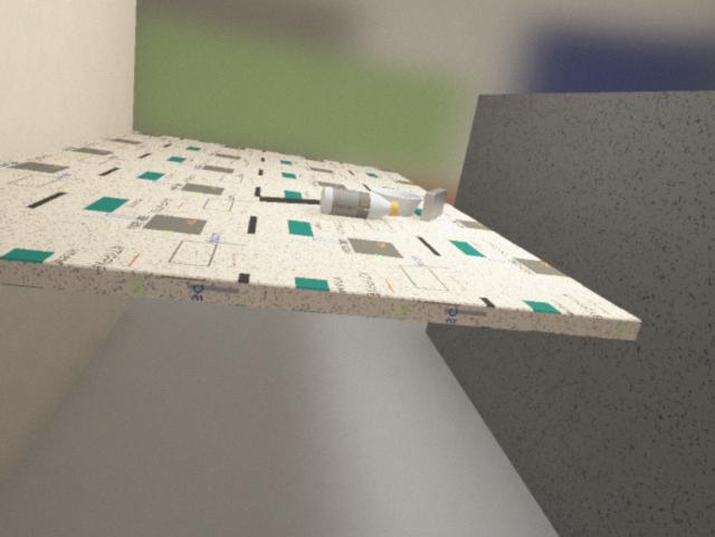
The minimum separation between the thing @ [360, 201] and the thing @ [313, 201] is 53 mm.
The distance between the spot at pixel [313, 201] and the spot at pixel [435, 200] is 261 mm.
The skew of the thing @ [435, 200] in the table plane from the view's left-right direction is 68 deg.
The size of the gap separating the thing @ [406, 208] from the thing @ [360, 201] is 42 mm.
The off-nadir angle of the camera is 73 deg.
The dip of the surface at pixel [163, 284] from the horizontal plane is 90 deg.
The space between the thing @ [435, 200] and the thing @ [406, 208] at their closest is 8 mm.
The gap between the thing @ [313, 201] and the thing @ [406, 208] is 104 mm.
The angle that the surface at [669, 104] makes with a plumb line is 0 deg.
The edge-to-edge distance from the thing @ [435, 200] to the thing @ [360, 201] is 85 mm.
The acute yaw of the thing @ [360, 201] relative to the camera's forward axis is 75 deg.
